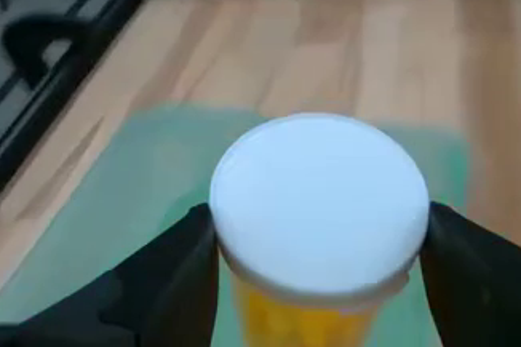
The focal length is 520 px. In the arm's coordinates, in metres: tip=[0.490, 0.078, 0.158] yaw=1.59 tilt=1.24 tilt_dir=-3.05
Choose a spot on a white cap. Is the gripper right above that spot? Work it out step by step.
White cap: at (318, 202)
Going straight down, the gripper lands at: (327, 232)
Gap right in the picture ≈ -0.001 m
Gap up in the picture ≈ 0.000 m
Picture right, in the arm's axes = (cos(yaw), sin(yaw)) = (cos(1.59), sin(1.59)) = (-0.019, 1.000)
Picture up, in the arm's axes = (-sin(yaw), cos(yaw)) = (-1.000, -0.019)
Move = gap right · picture right + gap up · picture up = -0.001 · (-0.019, 1.000) + 0.000 · (-1.000, -0.019) = (0.000, -0.001) m
Goal = tip + move = (0.490, 0.078) + (0.000, -0.001) = (0.490, 0.077) m
Distance to move = √(0.000² + (-0.001)²) = 0.001 m
Lined up (within 0.02 m)? 0.001 < 0.02, so yes
